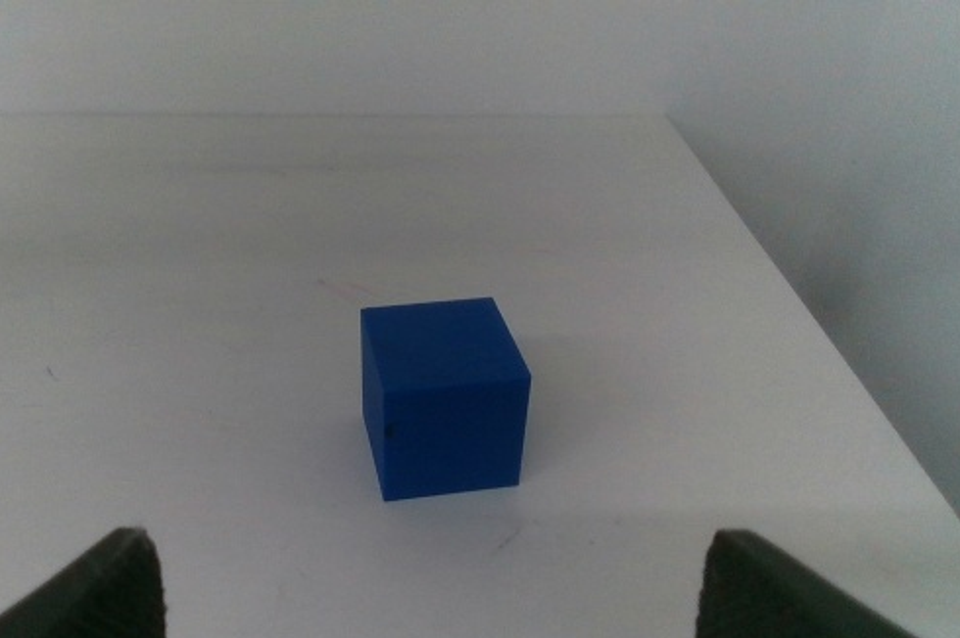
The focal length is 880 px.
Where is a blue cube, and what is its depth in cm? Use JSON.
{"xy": [447, 378], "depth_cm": 28.8}
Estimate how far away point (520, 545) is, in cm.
29.6
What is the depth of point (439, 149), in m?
0.576
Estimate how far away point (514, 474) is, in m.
0.315
